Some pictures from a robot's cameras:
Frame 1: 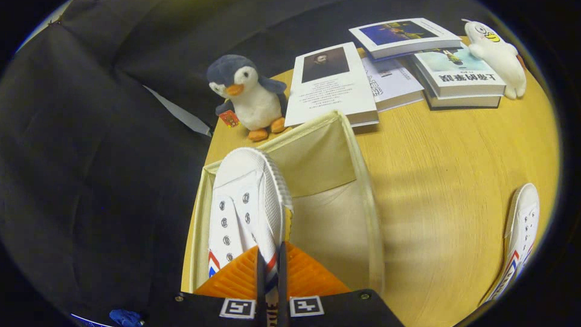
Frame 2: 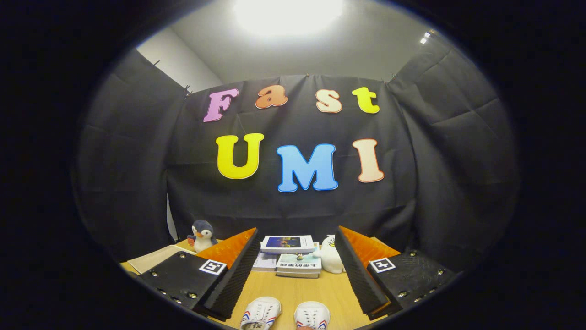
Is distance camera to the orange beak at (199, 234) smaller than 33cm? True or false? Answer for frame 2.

false

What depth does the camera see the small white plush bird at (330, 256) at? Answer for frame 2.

47.1cm

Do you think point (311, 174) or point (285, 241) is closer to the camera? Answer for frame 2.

point (285, 241)

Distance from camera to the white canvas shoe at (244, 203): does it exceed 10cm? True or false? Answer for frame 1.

true

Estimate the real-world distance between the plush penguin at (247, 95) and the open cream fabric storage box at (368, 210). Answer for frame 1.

36.0cm

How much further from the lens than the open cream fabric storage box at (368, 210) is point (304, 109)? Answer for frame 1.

23.5cm

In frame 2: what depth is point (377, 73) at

151.1cm

